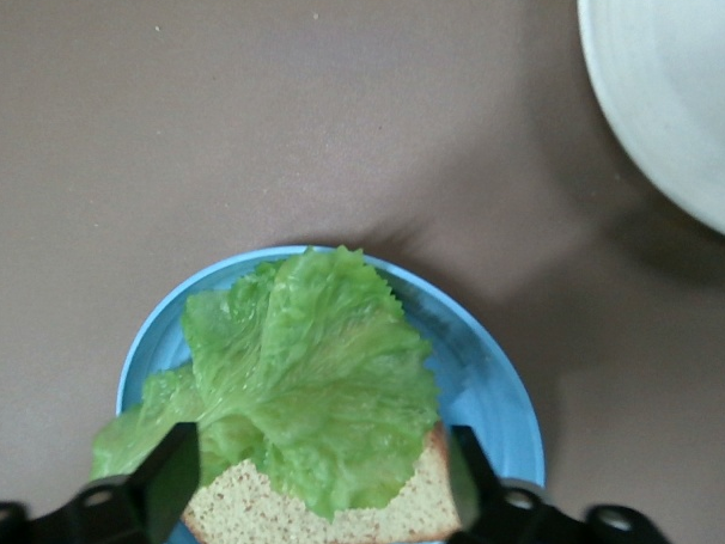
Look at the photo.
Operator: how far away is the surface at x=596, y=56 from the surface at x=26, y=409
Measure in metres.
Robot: 0.341
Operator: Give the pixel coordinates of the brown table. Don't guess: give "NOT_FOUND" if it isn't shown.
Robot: x=214, y=115
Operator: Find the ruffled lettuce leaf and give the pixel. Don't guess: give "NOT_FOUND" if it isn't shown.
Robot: x=303, y=383
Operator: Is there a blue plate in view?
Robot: Yes.
